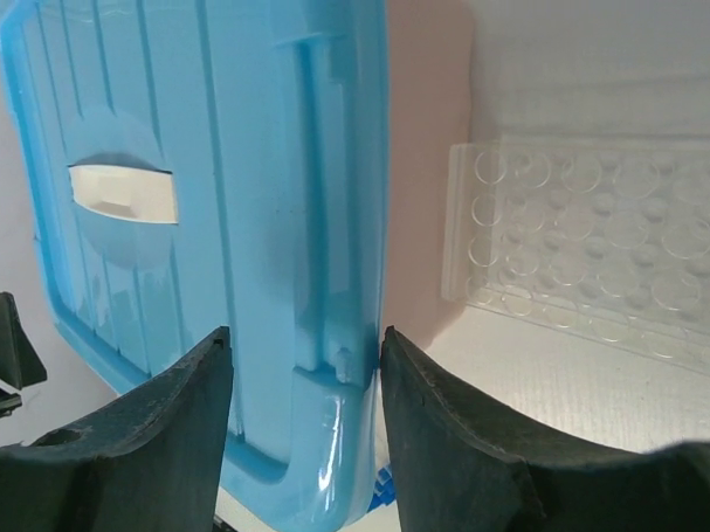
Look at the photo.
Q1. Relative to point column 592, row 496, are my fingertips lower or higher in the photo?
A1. Higher

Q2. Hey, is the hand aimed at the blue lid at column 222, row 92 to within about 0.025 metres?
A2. No

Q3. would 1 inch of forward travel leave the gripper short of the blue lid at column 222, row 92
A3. Yes

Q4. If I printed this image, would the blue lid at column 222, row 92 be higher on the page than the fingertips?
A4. Yes

